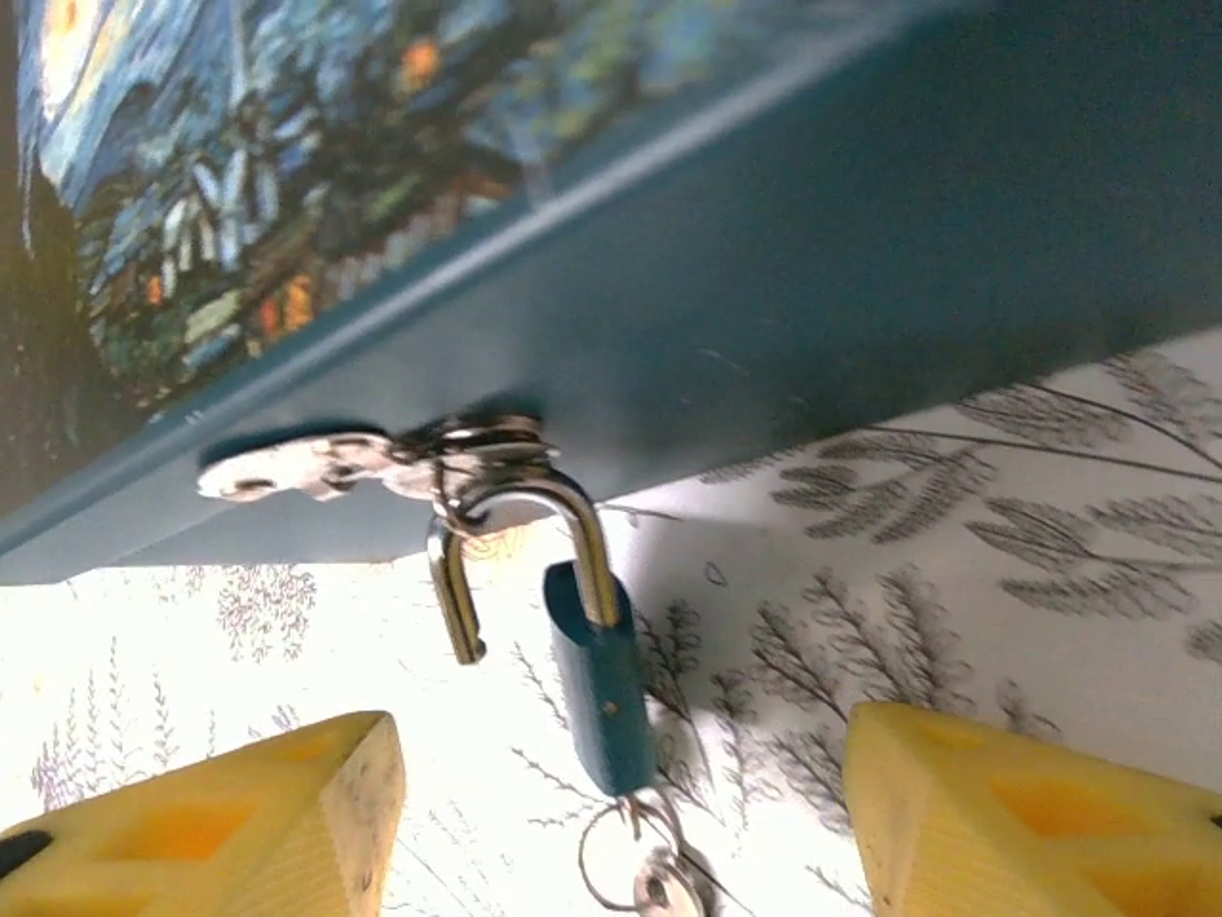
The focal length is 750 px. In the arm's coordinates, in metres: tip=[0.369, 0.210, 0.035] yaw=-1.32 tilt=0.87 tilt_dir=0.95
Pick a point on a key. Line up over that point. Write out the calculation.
Key: pixel (659, 881)
Going straight down, the gripper lands at: (661, 732)
Offset right in the picture ≈ -0.011 m
Offset up in the picture ≈ -0.025 m
Picture right, in the arm's axes = (cos(yaw), sin(yaw)) = (cos(-1.32), sin(-1.32)) = (0.248, -0.969)
Picture up, in the arm's axes = (-sin(yaw), cos(yaw)) = (0.969, 0.248)
Move = offset right × picture right + offset up × picture up = -0.011 × (0.248, -0.969) + (-0.025) × (0.969, 0.248) = (-0.027, 0.004) m
New position = tip + move = (0.369, 0.210) + (-0.027, 0.004) = (0.342, 0.214) m
Distance to move = √((-0.027)² + 0.004²) = 0.027 m
Lined up before moving (within 0.02 m)? 0.027 ≥ 0.02, so no
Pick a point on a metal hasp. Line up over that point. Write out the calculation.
Metal hasp: pixel (363, 461)
Going straight down, the gripper lands at: (661, 732)
Offset right in the picture ≈ 0.001 m
Offset up in the picture ≈ 0.031 m
Picture right, in the arm's axes = (cos(yaw), sin(yaw)) = (cos(-1.32), sin(-1.32)) = (0.248, -0.969)
Picture up, in the arm's axes = (-sin(yaw), cos(yaw)) = (0.969, 0.248)
Move = offset right × picture right + offset up × picture up = 0.001 × (0.248, -0.969) + 0.031 × (0.969, 0.248) = (0.030, 0.007) m
New position = tip + move = (0.369, 0.210) + (0.030, 0.007) = (0.399, 0.217) m
Distance to move = √(0.030² + 0.007²) = 0.031 m
Lined up before moving (within 0.02 m)? 0.031 ≥ 0.02, so no
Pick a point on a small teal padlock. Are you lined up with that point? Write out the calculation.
Small teal padlock: pixel (594, 679)
Going straight down, the gripper lands at: (661, 732)
Offset right in the picture ≈ -0.003 m
Offset up in the picture ≈ 0.007 m
Picture right, in the arm's axes = (cos(yaw), sin(yaw)) = (cos(-1.32), sin(-1.32)) = (0.248, -0.969)
Picture up, in the arm's axes = (-sin(yaw), cos(yaw)) = (0.969, 0.248)
Move = offset right × picture right + offset up × picture up = -0.003 × (0.248, -0.969) + 0.007 × (0.969, 0.248) = (0.006, 0.005) m
New position = tip + move = (0.369, 0.210) + (0.006, 0.005) = (0.375, 0.215) m
Distance to move = √(0.006² + 0.005²) = 0.008 m
Lined up (within 0.02 m)? 0.008 < 0.02, so yes
